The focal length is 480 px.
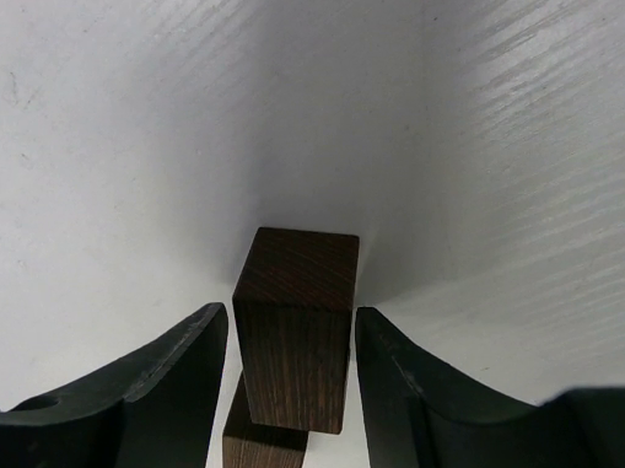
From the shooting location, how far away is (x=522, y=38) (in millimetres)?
99

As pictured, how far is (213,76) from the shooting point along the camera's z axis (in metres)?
0.11

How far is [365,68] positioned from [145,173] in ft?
0.22

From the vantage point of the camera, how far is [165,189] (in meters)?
0.14

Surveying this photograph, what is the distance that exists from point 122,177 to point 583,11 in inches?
4.58

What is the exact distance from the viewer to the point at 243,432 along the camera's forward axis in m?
0.17

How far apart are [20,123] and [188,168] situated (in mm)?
47

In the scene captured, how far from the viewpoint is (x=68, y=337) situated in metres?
0.19

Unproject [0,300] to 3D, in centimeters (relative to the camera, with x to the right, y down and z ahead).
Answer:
(-11.9, 2.5, 17.9)

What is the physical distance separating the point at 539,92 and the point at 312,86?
0.05 meters

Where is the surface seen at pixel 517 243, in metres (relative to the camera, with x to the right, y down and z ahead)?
(0.055, 0.003, 0.130)

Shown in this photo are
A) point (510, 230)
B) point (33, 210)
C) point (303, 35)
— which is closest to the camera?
point (303, 35)

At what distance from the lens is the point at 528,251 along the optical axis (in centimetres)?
13.1

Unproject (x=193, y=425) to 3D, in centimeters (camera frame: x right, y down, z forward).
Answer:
(-2.8, 4.5, 10.9)

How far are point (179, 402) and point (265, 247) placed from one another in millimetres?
49

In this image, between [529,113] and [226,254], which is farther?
[226,254]

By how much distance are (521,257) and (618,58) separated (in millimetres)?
54

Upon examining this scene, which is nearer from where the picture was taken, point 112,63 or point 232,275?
point 112,63

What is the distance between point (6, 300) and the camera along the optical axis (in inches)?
7.03

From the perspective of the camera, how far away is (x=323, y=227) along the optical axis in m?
0.14

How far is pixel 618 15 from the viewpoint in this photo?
0.308ft

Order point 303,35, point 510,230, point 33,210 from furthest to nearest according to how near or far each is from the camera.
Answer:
1. point 33,210
2. point 510,230
3. point 303,35
